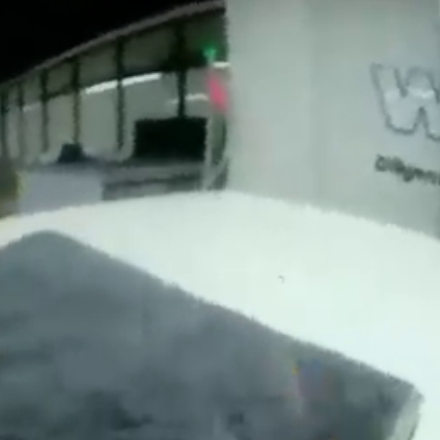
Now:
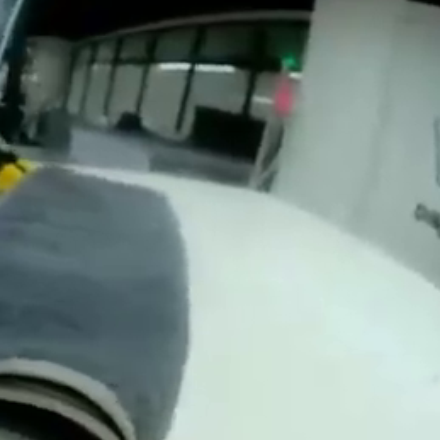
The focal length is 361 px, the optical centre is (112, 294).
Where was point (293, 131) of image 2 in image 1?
[234, 119]
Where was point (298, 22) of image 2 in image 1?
[212, 12]
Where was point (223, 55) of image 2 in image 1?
[147, 63]
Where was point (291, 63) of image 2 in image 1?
[215, 54]
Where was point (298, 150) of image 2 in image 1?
[244, 137]
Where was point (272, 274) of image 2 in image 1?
[282, 291]
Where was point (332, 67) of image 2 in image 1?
[257, 45]
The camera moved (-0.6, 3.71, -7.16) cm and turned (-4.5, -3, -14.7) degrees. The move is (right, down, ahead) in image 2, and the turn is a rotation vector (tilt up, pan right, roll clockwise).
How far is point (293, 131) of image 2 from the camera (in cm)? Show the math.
In image 1: (234, 119)
Lens distortion: too large to triangulate
Estimated depth ≈ 220.5 cm
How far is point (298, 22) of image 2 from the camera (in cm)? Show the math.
In image 1: (212, 12)
Lens distortion: too large to triangulate
Estimated depth ≈ 245.2 cm
